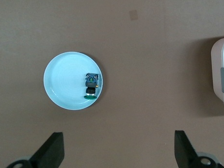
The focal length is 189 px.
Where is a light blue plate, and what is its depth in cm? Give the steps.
Location: (65, 85)
Endpoints: (43, 81), (102, 81)
Size in the image = 102 - 43 = 59 px
Physical size: about 18.6 cm
Distance from the camera = focal length * physical size / size in the image = 189 * 18.6 / 59 = 59.6 cm
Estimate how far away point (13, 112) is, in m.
0.612
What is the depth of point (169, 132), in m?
0.618
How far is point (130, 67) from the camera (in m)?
0.596
